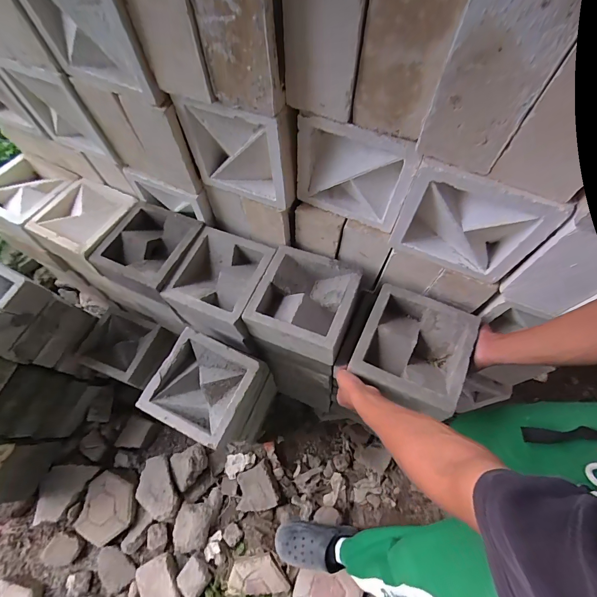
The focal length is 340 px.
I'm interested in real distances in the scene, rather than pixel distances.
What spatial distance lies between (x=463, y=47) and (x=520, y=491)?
41.1cm

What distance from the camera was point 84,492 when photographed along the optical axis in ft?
3.766

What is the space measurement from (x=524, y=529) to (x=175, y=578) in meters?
1.250

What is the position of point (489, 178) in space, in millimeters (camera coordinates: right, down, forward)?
(252, -158, 442)

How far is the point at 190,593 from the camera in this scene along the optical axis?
1.051m

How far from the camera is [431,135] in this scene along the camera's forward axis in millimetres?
436

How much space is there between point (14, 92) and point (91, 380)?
0.885 meters

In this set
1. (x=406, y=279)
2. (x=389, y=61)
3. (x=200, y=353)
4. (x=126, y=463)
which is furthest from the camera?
(x=126, y=463)

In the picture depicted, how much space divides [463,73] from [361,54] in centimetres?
12.7

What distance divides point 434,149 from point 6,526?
168.0 centimetres

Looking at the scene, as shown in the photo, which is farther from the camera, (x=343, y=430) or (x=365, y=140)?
(x=343, y=430)

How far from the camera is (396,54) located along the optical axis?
1.306 feet

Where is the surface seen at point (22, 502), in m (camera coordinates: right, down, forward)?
(-0.928, 0.687, 1.131)

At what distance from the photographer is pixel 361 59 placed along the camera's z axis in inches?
16.62

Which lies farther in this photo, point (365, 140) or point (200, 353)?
point (200, 353)

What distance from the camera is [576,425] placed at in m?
0.533

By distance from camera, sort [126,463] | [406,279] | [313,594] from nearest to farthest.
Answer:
[406,279] → [313,594] → [126,463]

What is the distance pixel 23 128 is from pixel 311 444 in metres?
1.262

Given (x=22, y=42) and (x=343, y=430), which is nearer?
(x=22, y=42)

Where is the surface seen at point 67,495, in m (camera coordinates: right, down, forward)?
(-0.780, 0.665, 1.133)

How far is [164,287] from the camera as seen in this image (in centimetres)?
74.4

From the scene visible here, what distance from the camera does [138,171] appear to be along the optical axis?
29.92 inches

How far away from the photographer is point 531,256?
1.666 ft
